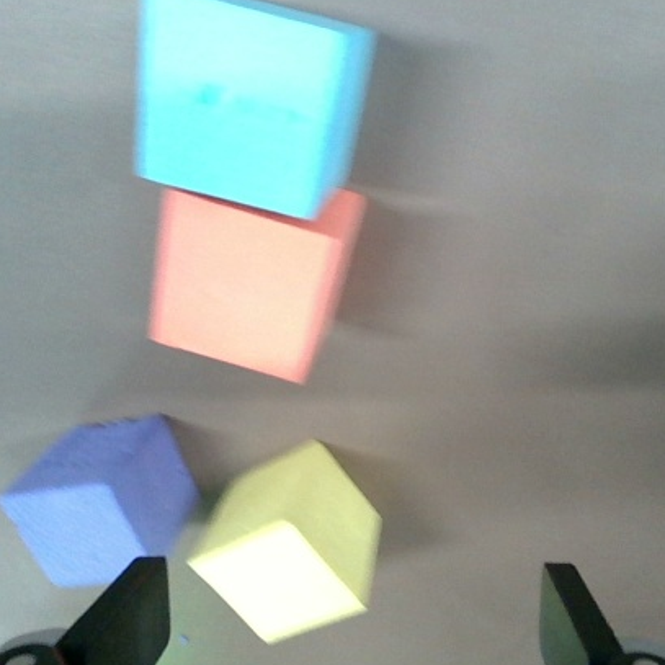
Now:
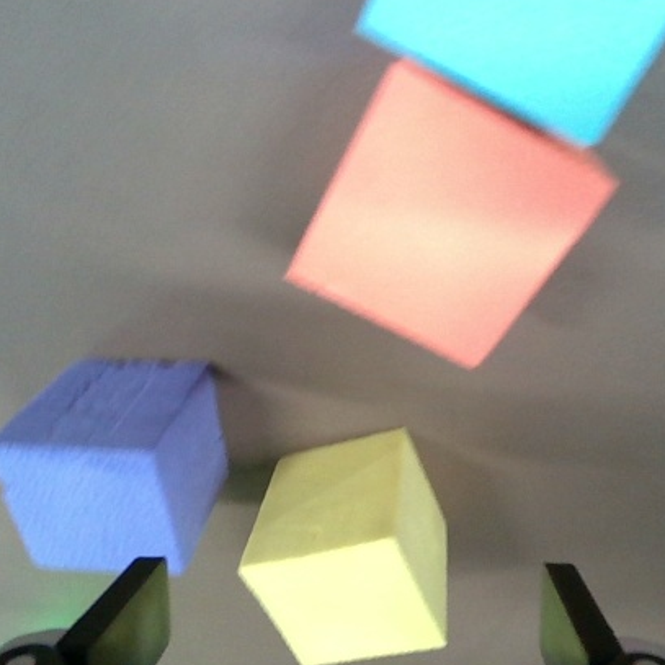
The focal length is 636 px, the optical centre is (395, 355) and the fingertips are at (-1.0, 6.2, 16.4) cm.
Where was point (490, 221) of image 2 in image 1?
[266, 279]
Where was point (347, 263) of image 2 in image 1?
[187, 326]
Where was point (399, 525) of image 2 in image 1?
[300, 513]
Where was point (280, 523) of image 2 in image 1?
[218, 526]
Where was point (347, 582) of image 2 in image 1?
[268, 564]
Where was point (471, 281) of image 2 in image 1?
[269, 322]
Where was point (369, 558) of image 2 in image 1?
[277, 541]
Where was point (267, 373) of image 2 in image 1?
[203, 414]
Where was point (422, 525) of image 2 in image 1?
[336, 513]
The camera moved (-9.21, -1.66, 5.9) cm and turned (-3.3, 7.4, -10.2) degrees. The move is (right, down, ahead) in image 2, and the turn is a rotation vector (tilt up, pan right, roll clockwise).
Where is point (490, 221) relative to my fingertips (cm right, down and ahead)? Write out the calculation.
In image 1: (266, 279)
Lens distortion: small
With the camera's turn undone = (266, 279) rotated by (3.3, -7.4, 10.2) degrees = (196, 208)
Shift in x = 196 − 490 = -294 px
Pixels from centre = 196 − 395 = -199 px
Depth = (focal length × move right − pixels from centre × move ahead) ÷ shift = (636 × (-9.21) − (-199) × 5.9) ÷ (-294) = (-5857.56 − (-1174.1)) ÷ (-294) = -4683.46 ÷ (-294) = 15.9 cm
Right of the camera = (x − centre x) × depth ÷ focal length = (490 − 395) × 15.9 ÷ 636 = 2.4 cm
Down from the camera = (y − centre y) × depth ÷ focal length = (221 − 355) × 15.9 ÷ 636 = -3.3 cm
Offset = (right, down, depth) − fingertips = (2.4, -3.3, 15.9) − (-1.0, 6.2, 16.4) = (3.4, -9.5, -0.5) cm
Between the fingers? no
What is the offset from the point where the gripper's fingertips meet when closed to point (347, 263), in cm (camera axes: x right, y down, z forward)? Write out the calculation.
In image 1: (187, 326)
Lens distortion: small
With the camera's turn undone = (187, 326) rotated by (3.3, -7.4, 10.2) degrees = (103, 241)
Shift in x = 103 − 347 = -244 px
Pixels from centre = 103 − 395 = -292 px
Depth = (focal length × move right − pixels from centre × move ahead) ÷ shift = (636 × (-9.21) − (-292) × 5.9) ÷ (-244) = (-5857.56 − (-1722.8)) ÷ (-244) = -4134.76 ÷ (-244) = 16.9 cm
Right of the camera = (x − centre x) × depth ÷ focal length = (347 − 395) × 16.9 ÷ 636 = -1.3 cm
Down from the camera = (y − centre y) × depth ÷ focal length = (263 − 355) × 16.9 ÷ 636 = -2.4 cm
Offset = (right, down, depth) − fingertips = (-1.3, -2.4, 16.9) − (-1.0, 6.2, 16.4) = (-0.3, -8.6, 0.5) cm
Between the fingers? no
